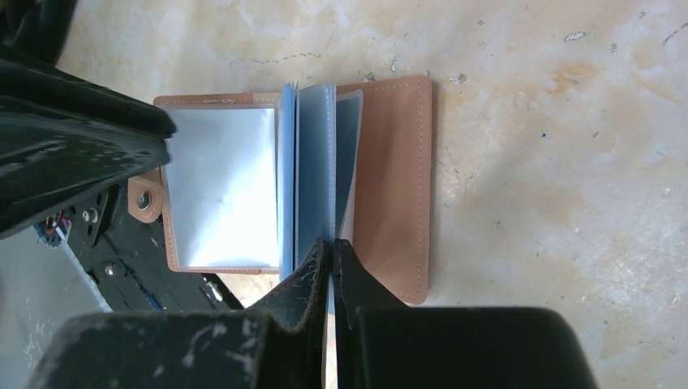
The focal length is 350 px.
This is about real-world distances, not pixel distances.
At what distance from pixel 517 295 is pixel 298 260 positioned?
0.094 meters

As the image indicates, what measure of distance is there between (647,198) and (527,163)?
0.040 m

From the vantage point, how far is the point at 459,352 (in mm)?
31

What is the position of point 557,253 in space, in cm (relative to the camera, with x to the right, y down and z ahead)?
(8.5, 2.2, 13.8)

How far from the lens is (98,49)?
29.0cm

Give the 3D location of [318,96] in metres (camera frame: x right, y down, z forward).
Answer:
(-0.010, -0.040, 0.138)

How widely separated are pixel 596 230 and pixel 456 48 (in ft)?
0.300

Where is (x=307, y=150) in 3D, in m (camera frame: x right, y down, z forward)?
(-0.015, -0.019, 0.144)

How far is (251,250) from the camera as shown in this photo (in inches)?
6.86

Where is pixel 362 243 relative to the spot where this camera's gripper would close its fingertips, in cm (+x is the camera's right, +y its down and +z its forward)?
(1.3, 0.3, 2.7)

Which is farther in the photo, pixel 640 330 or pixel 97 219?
pixel 97 219

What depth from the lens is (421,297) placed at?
16.5cm

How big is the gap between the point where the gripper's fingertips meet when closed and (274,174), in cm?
4.4

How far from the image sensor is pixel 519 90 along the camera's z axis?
0.139 metres

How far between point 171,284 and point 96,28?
0.220 metres

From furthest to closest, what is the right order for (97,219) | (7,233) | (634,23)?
(97,219)
(7,233)
(634,23)

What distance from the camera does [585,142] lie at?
0.425 feet

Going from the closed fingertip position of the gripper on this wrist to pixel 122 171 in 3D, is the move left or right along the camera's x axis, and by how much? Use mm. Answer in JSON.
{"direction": "left", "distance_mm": 89}

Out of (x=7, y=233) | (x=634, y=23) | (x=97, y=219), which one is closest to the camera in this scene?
(x=634, y=23)

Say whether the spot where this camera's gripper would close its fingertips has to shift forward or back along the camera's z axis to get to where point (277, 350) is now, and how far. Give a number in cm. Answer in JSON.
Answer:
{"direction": "back", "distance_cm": 10.8}

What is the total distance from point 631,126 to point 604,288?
0.060 m

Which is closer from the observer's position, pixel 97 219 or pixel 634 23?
pixel 634 23

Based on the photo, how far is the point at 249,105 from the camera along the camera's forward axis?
167mm

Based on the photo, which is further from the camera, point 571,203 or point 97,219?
point 97,219

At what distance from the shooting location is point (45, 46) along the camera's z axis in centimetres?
31.2

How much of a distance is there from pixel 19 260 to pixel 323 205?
1.560 feet

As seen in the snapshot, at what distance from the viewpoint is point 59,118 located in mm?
124
